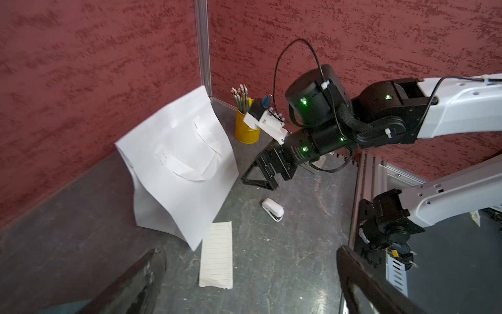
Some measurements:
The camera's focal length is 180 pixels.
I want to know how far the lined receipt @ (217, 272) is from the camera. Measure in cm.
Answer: The camera is separated from the lined receipt @ (217, 272) by 38.5 centimeters.
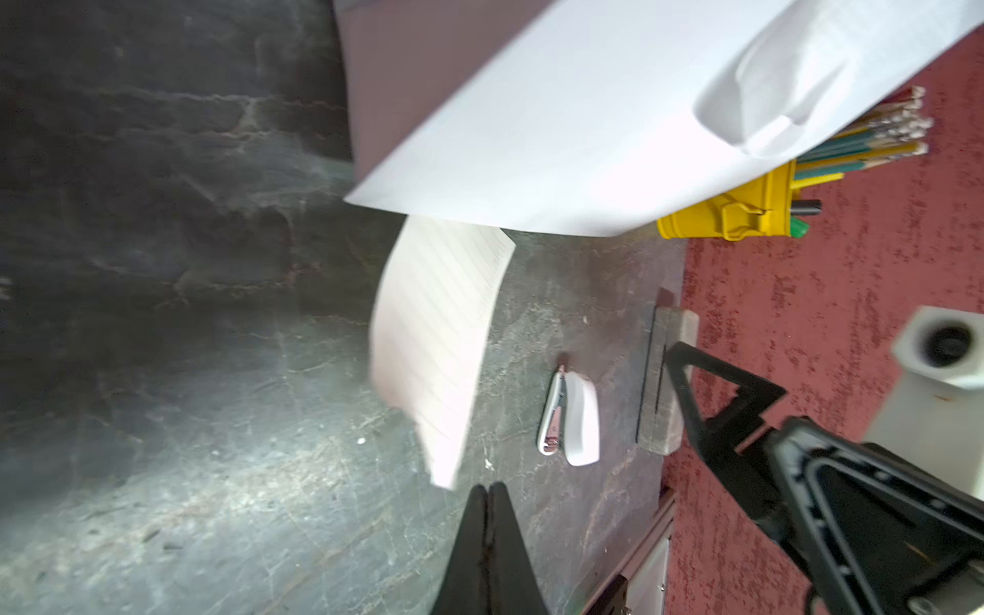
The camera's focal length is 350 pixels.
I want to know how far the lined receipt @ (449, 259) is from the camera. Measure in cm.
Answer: The camera is separated from the lined receipt @ (449, 259) by 17.8 centimeters.
